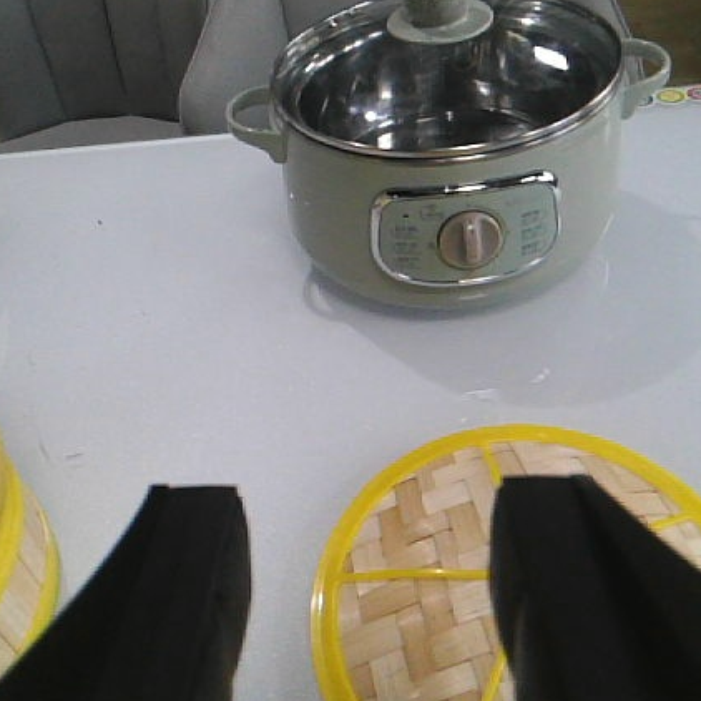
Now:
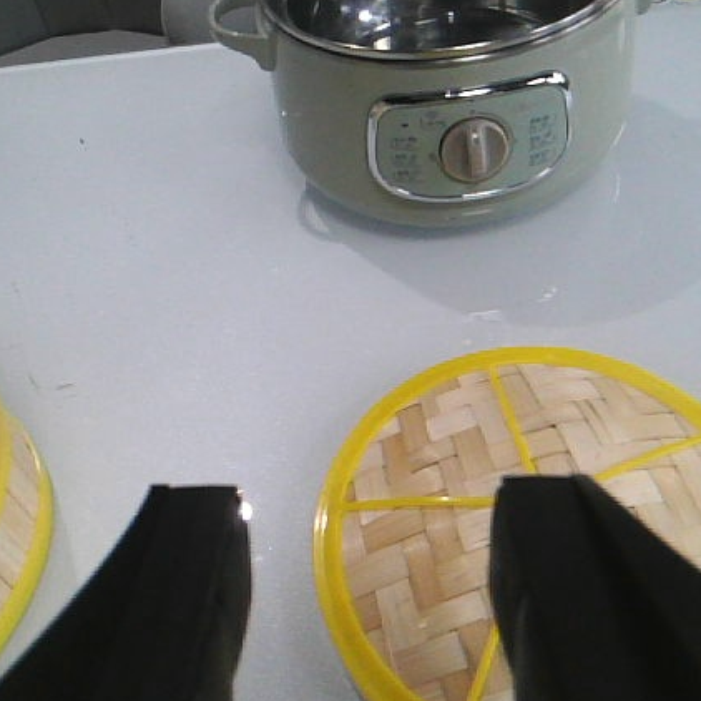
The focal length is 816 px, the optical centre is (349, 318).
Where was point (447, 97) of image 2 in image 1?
[446, 191]
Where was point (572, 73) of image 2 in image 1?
[560, 173]
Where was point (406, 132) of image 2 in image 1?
[406, 222]
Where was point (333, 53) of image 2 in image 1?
[340, 150]
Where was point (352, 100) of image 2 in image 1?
[357, 192]
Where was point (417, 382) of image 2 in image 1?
[414, 458]
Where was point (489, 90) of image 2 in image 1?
[484, 186]
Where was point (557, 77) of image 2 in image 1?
[547, 175]
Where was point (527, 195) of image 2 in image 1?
[520, 281]
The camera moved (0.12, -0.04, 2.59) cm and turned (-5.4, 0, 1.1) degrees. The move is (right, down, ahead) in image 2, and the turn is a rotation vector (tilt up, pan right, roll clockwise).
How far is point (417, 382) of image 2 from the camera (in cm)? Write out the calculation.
Match in image 1: (414, 458)
Lens distortion: small
Corrected for the turn = (414, 458) rotated by (5.4, 0, -1.1) degrees = (415, 379)
Parallax in y = 379 - 382 = -3 px, too small to triangulate
Estimated depth: about 45.4 cm
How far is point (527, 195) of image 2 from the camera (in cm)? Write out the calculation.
Match in image 1: (520, 281)
Lens distortion: small
Corrected for the turn = (520, 281) rotated by (5.4, 0, -1.1) degrees = (520, 200)
Parallax in x = 520 - 527 = -7 px, too small to triangulate
Estimated depth: about 51.4 cm
